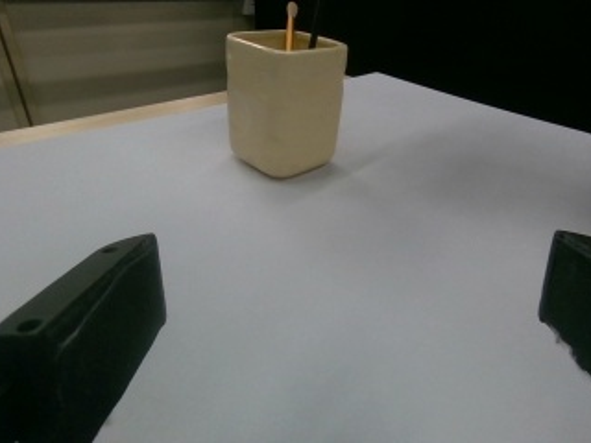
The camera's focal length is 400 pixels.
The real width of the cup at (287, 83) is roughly 9.8 centimetres.
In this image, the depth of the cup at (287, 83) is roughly 30.5 centimetres.
